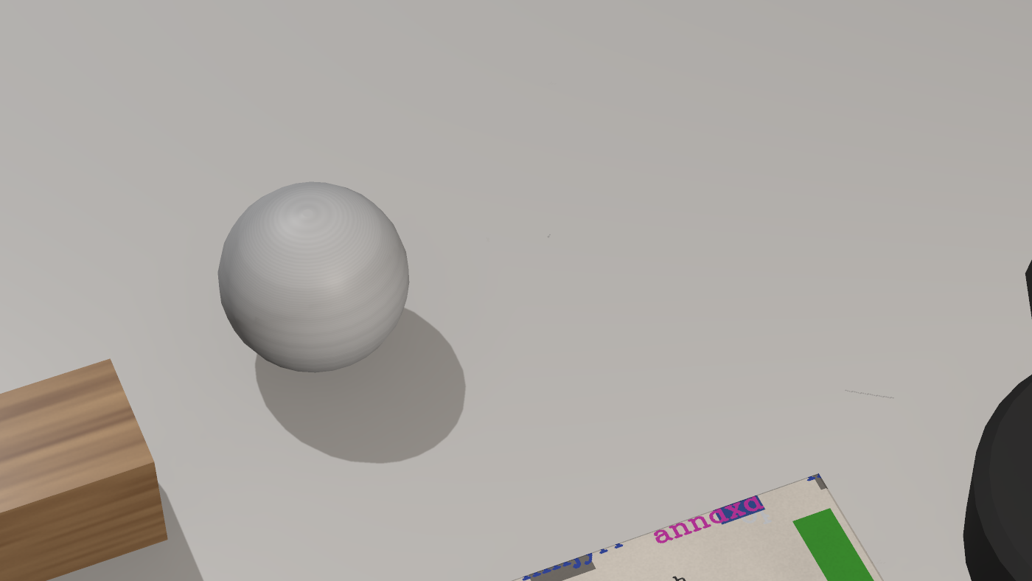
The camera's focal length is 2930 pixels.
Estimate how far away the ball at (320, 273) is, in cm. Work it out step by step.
Real span ≈ 5.6 cm
Edges: (227, 318), (399, 236)
Span in the image = √((399 − 227)² + (318 − 236)²) = 191 px
Depth = focal length × real span ÷ span in the image = 2930 × 5.6 ÷ 191 = 85.9 cm
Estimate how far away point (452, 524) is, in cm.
84.9
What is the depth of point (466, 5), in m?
0.989
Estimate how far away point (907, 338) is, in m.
0.892
